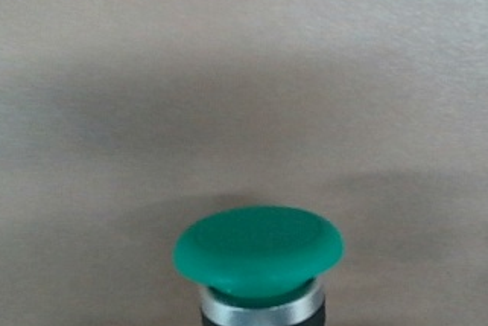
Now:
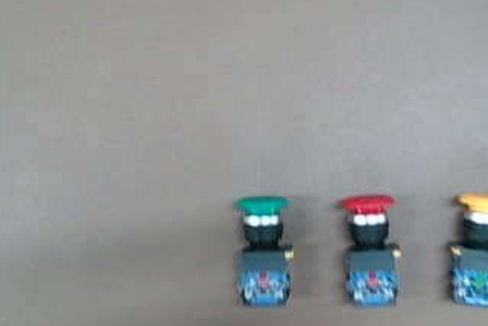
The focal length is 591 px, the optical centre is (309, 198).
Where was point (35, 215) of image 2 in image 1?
out of view
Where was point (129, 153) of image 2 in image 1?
[4, 101]
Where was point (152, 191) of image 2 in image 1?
[68, 194]
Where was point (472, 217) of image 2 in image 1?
out of view
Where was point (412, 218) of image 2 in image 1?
out of view
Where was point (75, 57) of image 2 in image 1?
out of view
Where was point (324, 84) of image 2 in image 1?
out of view
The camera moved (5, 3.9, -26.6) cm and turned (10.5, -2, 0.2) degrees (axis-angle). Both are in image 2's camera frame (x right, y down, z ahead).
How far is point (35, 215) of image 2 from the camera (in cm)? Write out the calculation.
Match in image 1: out of view, so can't triangulate
Depth: about 46.1 cm
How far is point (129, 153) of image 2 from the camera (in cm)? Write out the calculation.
Match in image 1: (4, 101)
Lens distortion: small
Without the rotation = (4, 101) rotated by (-10.5, 2, -0.2) degrees = (33, 212)
Disparity in x = 33 - 129 = -96 px
Pixels from centre = 33 - 309 = -276 px
Depth = (focal length * move right - pixels from centre * move ahead) / disparity = (591 * 5 - (-276) * (-26.6)) / (-96) = (2955 - 7341.6) / (-96) = -4386.6 / (-96) = 45.7 cm
